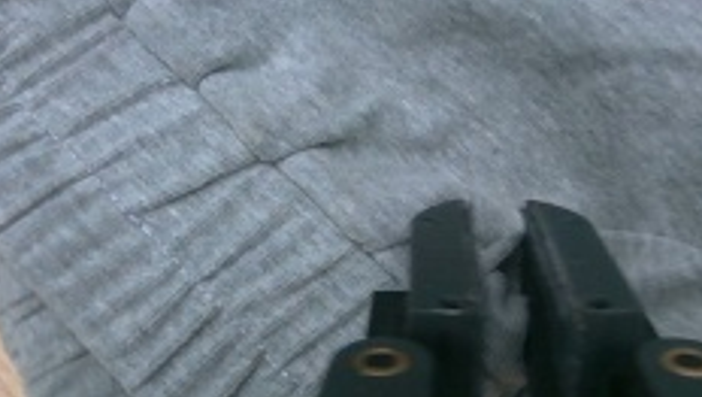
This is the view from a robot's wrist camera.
The scene depth at the spot at (x=119, y=216) is 132 millimetres.
A straight line from the spot at (x=288, y=137) to the spot at (x=403, y=159) would be 24 millimetres long.
The spot at (x=101, y=77) has a depth from the camera of 152 millimetres.
